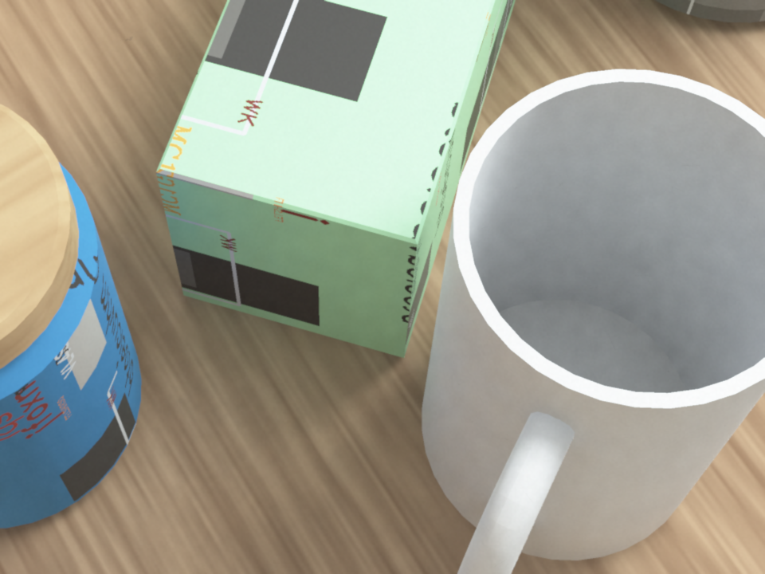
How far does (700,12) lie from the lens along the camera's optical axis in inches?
17.40

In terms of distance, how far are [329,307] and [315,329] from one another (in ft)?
0.06

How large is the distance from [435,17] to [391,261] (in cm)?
6.3

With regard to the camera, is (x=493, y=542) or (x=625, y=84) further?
(x=625, y=84)

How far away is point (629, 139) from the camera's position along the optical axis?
326 mm

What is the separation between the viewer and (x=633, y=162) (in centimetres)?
33.4

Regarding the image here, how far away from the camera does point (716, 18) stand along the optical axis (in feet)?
1.45

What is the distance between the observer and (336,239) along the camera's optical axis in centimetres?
34.6

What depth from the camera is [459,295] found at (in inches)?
11.52

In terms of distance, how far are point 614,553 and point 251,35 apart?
0.532ft

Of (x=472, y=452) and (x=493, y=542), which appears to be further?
(x=472, y=452)

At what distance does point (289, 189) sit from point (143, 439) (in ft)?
0.29

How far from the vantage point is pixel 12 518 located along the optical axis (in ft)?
1.20

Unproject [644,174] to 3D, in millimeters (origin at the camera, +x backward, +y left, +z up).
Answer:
(-338, -61, 26)

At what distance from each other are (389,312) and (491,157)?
8.4cm

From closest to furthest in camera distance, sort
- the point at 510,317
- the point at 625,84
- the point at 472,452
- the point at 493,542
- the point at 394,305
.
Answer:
1. the point at 493,542
2. the point at 625,84
3. the point at 472,452
4. the point at 394,305
5. the point at 510,317

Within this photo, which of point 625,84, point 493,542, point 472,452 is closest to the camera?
point 493,542

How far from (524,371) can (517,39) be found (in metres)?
0.19

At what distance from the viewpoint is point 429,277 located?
41.1 centimetres

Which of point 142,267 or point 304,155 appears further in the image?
point 142,267

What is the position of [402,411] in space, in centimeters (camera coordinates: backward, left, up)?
(-39.4, -0.5, -3.4)

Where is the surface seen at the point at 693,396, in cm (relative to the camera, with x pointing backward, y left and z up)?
(-27.5, -5.9, -2.1)

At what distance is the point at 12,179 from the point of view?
301mm
